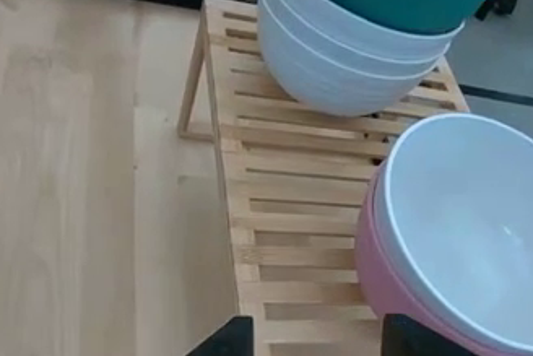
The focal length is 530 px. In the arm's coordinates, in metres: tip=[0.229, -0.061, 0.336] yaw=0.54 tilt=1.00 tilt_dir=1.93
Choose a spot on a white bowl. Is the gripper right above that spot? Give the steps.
White bowl: pixel (493, 228)
Where the gripper would land: below the image
Error right in the image ≈ 0.178 m
Error up in the image ≈ 0.159 m
Image right, in the arm's axes = (cos(yaw), sin(yaw)) = (cos(0.54), sin(0.54)) = (0.858, 0.514)
Image up, in the arm's axes = (-sin(yaw), cos(yaw)) = (-0.514, 0.858)
Move = error right · image right + error up · image up = 0.178 · (0.858, 0.514) + 0.159 · (-0.514, 0.858) = (0.071, 0.228) m
Target = tip + move = (0.229, -0.061) + (0.071, 0.228) = (0.300, 0.167) m
Distance to move = √(0.071² + 0.228²) = 0.239 m
Lined up (within 0.02 m)? 0.239 ≥ 0.02, so no
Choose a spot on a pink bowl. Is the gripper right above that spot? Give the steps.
Pink bowl: pixel (387, 296)
Where the gripper would land: below the image
Error right in the image ≈ 0.094 m
Error up in the image ≈ 0.095 m
Image right, in the arm's axes = (cos(yaw), sin(yaw)) = (cos(0.54), sin(0.54)) = (0.858, 0.514)
Image up, in the arm's axes = (-sin(yaw), cos(yaw)) = (-0.514, 0.858)
Move = error right · image right + error up · image up = 0.094 · (0.858, 0.514) + 0.095 · (-0.514, 0.858) = (0.032, 0.130) m
Target = tip + move = (0.229, -0.061) + (0.032, 0.130) = (0.261, 0.069) m
Distance to move = √(0.032² + 0.130²) = 0.134 m
Lined up (within 0.02 m)? 0.134 ≥ 0.02, so no
